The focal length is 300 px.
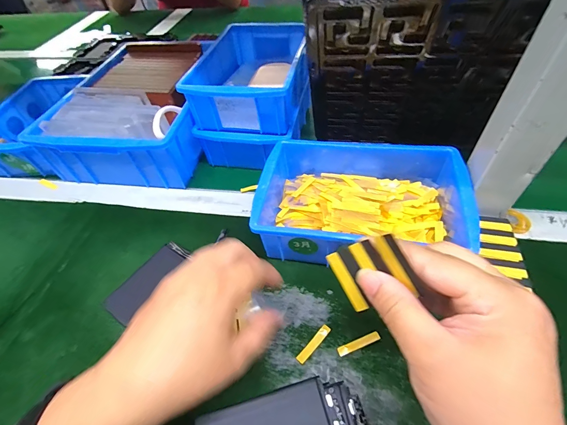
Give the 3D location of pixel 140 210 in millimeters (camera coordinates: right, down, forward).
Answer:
(-183, -2, 387)

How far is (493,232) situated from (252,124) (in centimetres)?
27.8

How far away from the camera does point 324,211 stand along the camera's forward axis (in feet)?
1.063

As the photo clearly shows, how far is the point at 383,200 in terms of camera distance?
1.091ft

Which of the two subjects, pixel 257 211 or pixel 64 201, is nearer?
pixel 257 211

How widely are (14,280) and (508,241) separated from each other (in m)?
0.508

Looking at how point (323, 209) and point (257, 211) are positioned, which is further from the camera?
point (323, 209)

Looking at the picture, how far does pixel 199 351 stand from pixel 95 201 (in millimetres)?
328

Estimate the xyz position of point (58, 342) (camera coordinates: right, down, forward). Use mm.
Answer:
(-215, 124, 289)

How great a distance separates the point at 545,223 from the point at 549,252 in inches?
1.48

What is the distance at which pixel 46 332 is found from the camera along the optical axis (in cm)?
29.5

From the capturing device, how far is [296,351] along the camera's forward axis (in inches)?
10.45

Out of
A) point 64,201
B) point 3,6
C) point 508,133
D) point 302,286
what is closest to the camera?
point 508,133

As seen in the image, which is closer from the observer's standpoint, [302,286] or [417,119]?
[302,286]

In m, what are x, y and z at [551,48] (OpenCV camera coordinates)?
(0.172, -0.105, 0.194)

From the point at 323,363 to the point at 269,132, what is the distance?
259 mm

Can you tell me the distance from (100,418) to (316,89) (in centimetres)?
32.9

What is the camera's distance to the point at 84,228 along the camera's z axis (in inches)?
14.72

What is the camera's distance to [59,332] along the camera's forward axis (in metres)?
0.294

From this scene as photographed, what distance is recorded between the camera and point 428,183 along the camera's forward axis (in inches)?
13.73

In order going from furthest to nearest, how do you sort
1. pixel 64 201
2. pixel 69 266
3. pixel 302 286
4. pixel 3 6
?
pixel 3 6
pixel 64 201
pixel 69 266
pixel 302 286

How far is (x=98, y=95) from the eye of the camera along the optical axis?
432 mm

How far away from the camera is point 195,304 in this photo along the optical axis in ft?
0.585
